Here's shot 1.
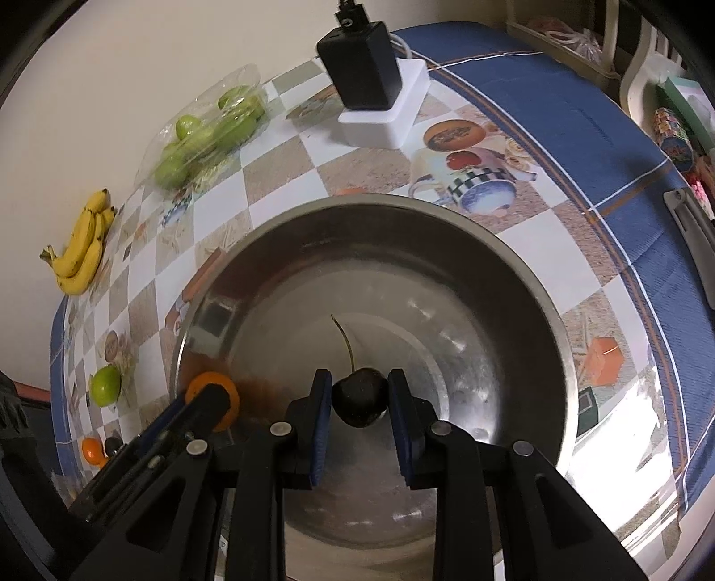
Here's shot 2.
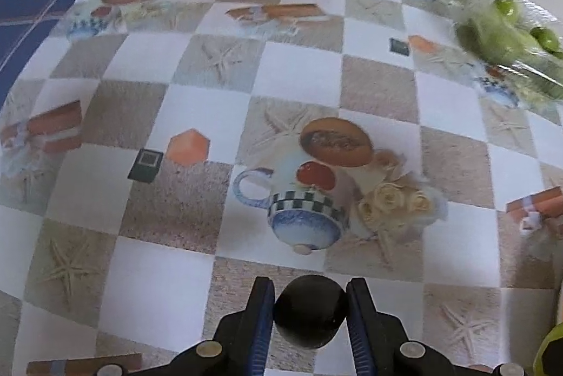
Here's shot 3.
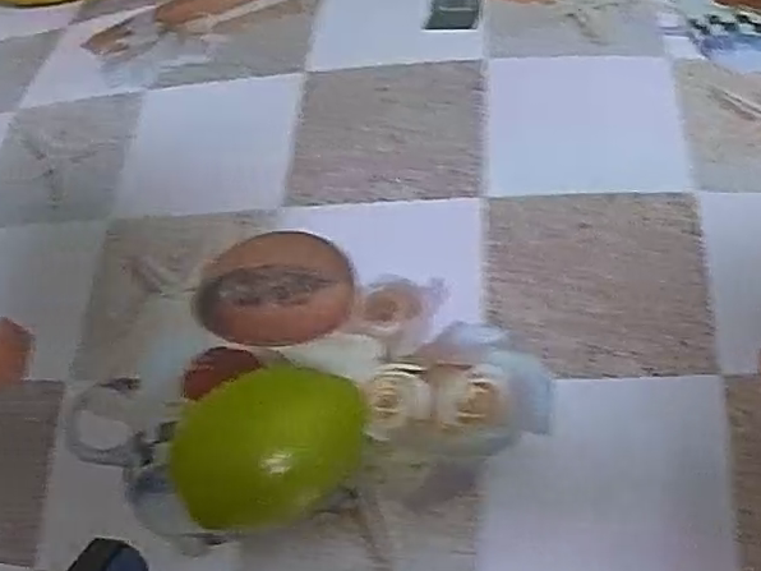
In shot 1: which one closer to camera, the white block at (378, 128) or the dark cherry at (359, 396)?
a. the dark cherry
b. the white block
a
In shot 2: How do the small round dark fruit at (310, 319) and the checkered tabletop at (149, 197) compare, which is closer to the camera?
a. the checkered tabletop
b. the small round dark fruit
b
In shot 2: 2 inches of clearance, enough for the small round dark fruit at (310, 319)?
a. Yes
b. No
a
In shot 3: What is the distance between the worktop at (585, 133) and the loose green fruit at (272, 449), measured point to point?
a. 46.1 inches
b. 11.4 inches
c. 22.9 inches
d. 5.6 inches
d
